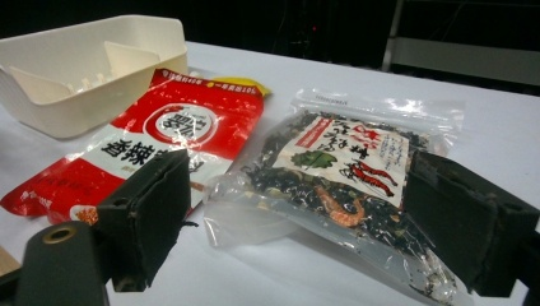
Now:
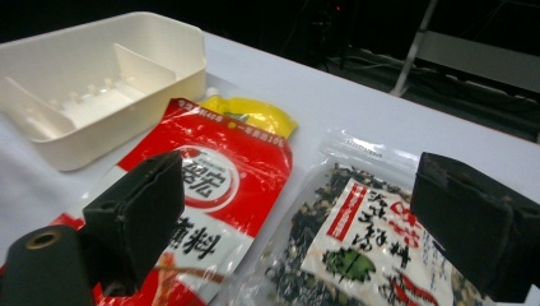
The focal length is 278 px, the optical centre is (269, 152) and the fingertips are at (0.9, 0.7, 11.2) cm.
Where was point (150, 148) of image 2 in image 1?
[140, 110]
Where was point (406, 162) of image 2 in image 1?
[368, 105]
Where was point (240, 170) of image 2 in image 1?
[218, 115]
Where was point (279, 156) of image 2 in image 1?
[252, 101]
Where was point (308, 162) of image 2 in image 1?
[282, 113]
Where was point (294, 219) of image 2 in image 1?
[267, 140]
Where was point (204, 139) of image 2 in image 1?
[186, 98]
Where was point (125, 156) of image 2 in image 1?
[117, 117]
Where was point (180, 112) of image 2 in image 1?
[164, 81]
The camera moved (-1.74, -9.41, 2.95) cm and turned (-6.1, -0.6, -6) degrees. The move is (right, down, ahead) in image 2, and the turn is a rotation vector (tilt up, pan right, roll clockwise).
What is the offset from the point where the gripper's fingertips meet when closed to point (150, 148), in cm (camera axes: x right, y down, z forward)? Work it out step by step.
In image 1: (140, 110)
Lens distortion: small
Corrected for the turn = (140, 110) rotated by (6.1, 0.6, 6) degrees = (147, 66)
Shift in y = 66 - 148 = -82 px
Pixels from centre = 66 - 152 = -86 px
Depth = (focal length · move down - pixels from centre · move ahead) / shift = (278 · (-9.41) - (-86) · 2.95) / (-82) = (-2615.98 - (-253.7)) / (-82) = -2362.28 / (-82) = 28.8 cm
Right of the camera = (x - centre x) · depth / focal length = (150 - 269) · 28.8 / 278 = -12.3 cm
Down from the camera = (y - centre y) · depth / focal length = (148 - 152) · 28.8 / 278 = -0.4 cm
From the fingertips = (right, down, depth) - fingertips = (-12.3, -0.4, 28.8) - (0.9, 0.7, 11.2) = (-13.2, -1.1, 17.6) cm
Is that point where the fingertips would close? no
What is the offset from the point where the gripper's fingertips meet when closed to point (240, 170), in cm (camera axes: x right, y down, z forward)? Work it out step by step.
In image 1: (218, 115)
Lens distortion: small
Corrected for the turn = (218, 115) rotated by (6.1, 0.6, 6) degrees = (226, 79)
Shift in y = 79 - 170 = -91 px
Pixels from centre = 79 - 152 = -73 px
Depth = (focal length · move down - pixels from centre · move ahead) / shift = (278 · (-9.41) - (-73) · 2.95) / (-91) = (-2615.98 - (-215.35)) / (-91) = -2400.63 / (-91) = 26.4 cm
Right of the camera = (x - centre x) · depth / focal length = (240 - 269) · 26.4 / 278 = -2.8 cm
Down from the camera = (y - centre y) · depth / focal length = (170 - 152) · 26.4 / 278 = 1.7 cm
From the fingertips = (right, down, depth) - fingertips = (-2.8, 1.7, 26.4) - (0.9, 0.7, 11.2) = (-3.7, 1.0, 15.2) cm
Is that point where the fingertips would close? no
